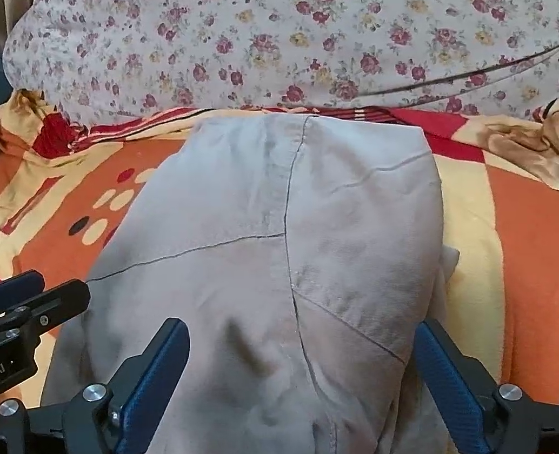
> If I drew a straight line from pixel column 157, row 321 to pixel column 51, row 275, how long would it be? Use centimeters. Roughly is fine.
23 centimeters
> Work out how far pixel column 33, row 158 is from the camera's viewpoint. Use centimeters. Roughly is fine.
53 centimeters
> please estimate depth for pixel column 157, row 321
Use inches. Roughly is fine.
6 inches
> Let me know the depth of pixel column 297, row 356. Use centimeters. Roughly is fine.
13 centimeters
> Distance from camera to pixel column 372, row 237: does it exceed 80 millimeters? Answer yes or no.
Yes
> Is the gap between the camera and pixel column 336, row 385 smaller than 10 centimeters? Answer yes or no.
No
